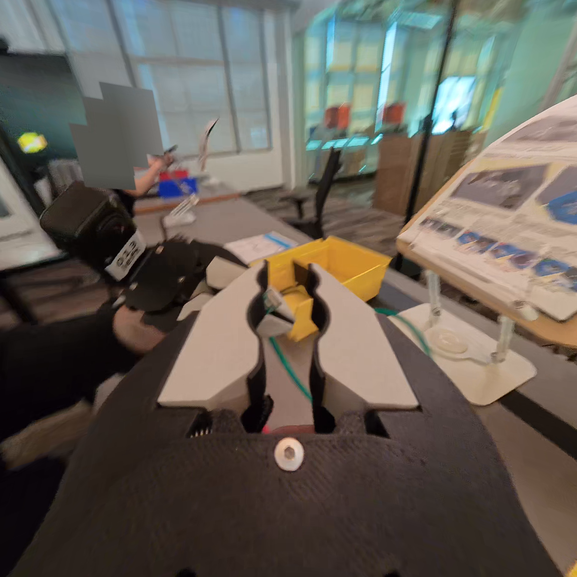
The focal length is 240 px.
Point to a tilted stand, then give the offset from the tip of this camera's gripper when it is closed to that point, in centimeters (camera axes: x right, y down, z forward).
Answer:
[499,234], offset (31.6, -6.6, 21.0)

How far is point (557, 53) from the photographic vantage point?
9.637 ft

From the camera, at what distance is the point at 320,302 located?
0.101 meters

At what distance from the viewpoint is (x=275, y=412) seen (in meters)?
0.382

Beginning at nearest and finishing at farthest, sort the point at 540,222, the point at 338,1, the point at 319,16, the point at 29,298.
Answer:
the point at 540,222, the point at 29,298, the point at 338,1, the point at 319,16

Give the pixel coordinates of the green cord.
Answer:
[291,373]

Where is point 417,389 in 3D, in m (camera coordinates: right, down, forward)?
(0.036, 0.028, 0.067)

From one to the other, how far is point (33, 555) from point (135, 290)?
0.645ft

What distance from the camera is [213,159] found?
4690 millimetres

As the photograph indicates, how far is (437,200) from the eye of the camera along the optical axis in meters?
0.477

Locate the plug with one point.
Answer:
(271,299)

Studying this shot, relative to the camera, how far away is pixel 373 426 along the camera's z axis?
0.062 meters

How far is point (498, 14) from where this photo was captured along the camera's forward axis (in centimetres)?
356.3

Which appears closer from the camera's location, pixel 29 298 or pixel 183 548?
pixel 183 548

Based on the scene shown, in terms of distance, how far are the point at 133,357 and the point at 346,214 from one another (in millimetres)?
3641

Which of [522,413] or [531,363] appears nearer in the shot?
[522,413]

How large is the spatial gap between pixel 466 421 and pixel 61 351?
1.357 feet

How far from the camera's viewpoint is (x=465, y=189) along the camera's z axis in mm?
442

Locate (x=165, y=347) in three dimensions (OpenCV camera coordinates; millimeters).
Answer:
(-40, 19, 78)

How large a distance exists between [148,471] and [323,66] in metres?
6.288
